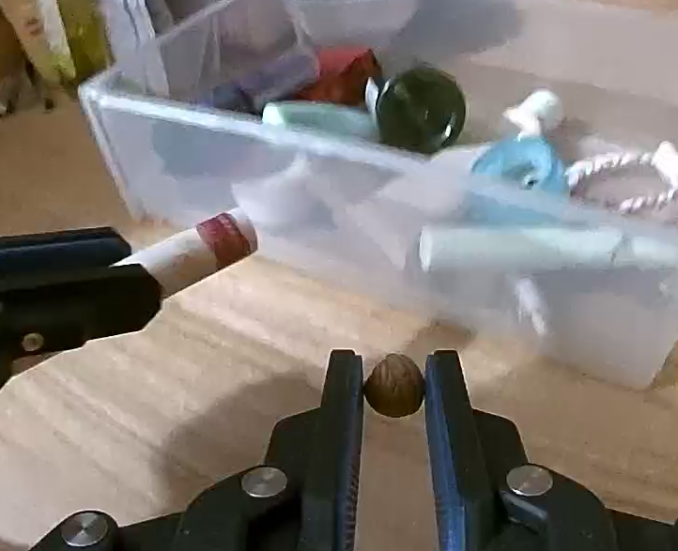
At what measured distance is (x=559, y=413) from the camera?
7.26 inches

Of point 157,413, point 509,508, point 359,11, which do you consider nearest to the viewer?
point 509,508

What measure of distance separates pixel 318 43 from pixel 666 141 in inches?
8.56

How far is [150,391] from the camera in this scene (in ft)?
0.702

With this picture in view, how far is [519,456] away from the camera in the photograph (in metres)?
0.088

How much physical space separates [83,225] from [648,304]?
269 millimetres

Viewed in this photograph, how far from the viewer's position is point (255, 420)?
0.200m

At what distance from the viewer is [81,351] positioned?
0.232 meters

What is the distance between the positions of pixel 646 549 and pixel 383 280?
0.526 feet

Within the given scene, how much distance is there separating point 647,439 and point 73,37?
429 millimetres

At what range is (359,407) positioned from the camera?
4.05 inches

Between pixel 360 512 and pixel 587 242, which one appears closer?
pixel 587 242

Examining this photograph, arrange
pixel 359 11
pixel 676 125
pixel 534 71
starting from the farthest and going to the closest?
pixel 359 11, pixel 534 71, pixel 676 125

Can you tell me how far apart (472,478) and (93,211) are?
10.79 inches

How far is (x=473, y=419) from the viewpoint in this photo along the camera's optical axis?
0.096 m

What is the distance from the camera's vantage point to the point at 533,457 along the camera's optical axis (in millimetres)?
175

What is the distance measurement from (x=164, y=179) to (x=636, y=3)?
0.320 meters

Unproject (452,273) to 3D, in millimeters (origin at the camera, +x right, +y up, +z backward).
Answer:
(38, 0, -194)

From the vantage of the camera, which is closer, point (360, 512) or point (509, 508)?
point (509, 508)

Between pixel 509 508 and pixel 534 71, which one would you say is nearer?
pixel 509 508

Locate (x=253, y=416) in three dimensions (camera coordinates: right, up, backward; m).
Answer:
(-0.031, -0.050, -0.202)

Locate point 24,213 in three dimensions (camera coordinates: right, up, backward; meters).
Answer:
(-0.188, 0.033, -0.309)

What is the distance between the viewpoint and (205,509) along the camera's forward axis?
0.075 m
